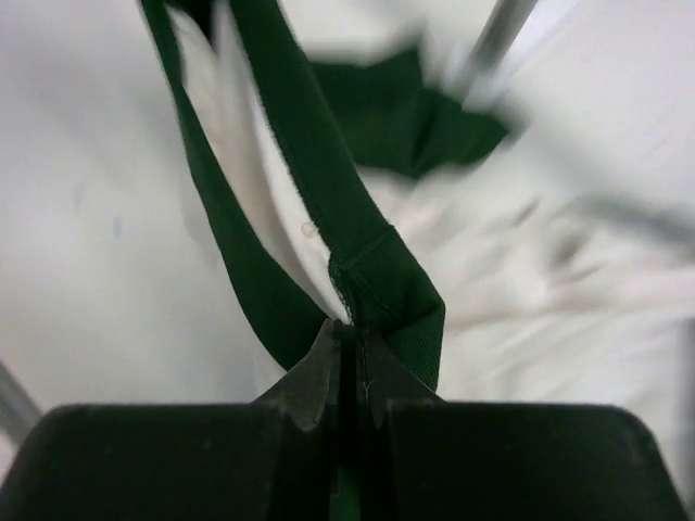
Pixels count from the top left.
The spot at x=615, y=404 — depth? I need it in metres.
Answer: The camera is 0.235 metres from the spot at x=615, y=404.
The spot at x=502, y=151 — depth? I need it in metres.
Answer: The camera is 0.360 metres from the spot at x=502, y=151.
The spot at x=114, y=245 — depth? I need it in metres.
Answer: The camera is 0.328 metres from the spot at x=114, y=245.
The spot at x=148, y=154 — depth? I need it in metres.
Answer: The camera is 0.347 metres from the spot at x=148, y=154.
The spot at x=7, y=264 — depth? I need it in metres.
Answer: The camera is 0.322 metres from the spot at x=7, y=264.
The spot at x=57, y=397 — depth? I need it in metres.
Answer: The camera is 0.300 metres from the spot at x=57, y=397.
